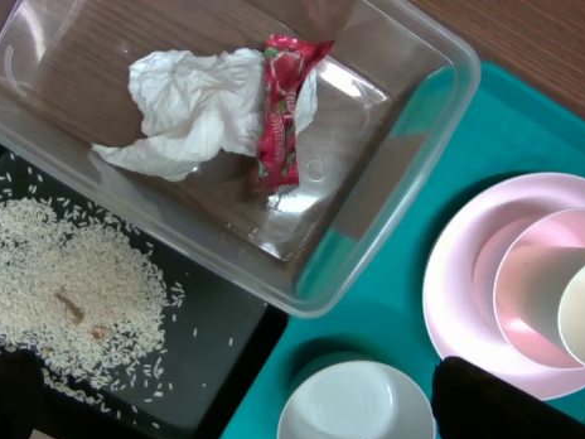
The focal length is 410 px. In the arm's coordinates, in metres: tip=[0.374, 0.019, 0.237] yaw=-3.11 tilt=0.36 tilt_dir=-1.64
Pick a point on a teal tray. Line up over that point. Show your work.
Teal tray: at (520, 136)
Going straight down, the gripper lands at: (228, 258)
Error right in the image ≈ 0.237 m
Error up in the image ≈ 0.087 m
Image right, in the arm's axes = (cos(yaw), sin(yaw)) = (cos(-3.11), sin(-3.11)) = (-1.000, -0.032)
Image up, in the arm's axes = (-sin(yaw), cos(yaw)) = (0.032, -1.000)
Move = error right × image right + error up × image up = 0.237 × (-1.000, -0.032) + 0.087 × (0.032, -1.000) = (-0.234, -0.095) m
Goal = tip + move = (0.374, 0.019) + (-0.234, -0.095) = (0.140, -0.076) m
Distance to move = √((-0.234)² + (-0.095)²) = 0.253 m
Already lined up (within 0.02 m)? 0.253 ≥ 0.02, so no
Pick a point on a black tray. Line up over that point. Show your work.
Black tray: at (222, 310)
Going straight down, the gripper lands at: (228, 258)
Error right in the image ≈ -0.004 m
Error up in the image ≈ -0.060 m
Image right, in the arm's axes = (cos(yaw), sin(yaw)) = (cos(-3.11), sin(-3.11)) = (-1.000, -0.032)
Image up, in the arm's axes = (-sin(yaw), cos(yaw)) = (0.032, -1.000)
Move = error right × image right + error up × image up = -0.004 × (-1.000, -0.032) + (-0.060) × (0.032, -1.000) = (0.002, 0.060) m
Goal = tip + move = (0.374, 0.019) + (0.002, 0.060) = (0.376, 0.079) m
Distance to move = √(0.002² + 0.060²) = 0.060 m
Already lined up (within 0.02 m)? 0.060 ≥ 0.02, so no
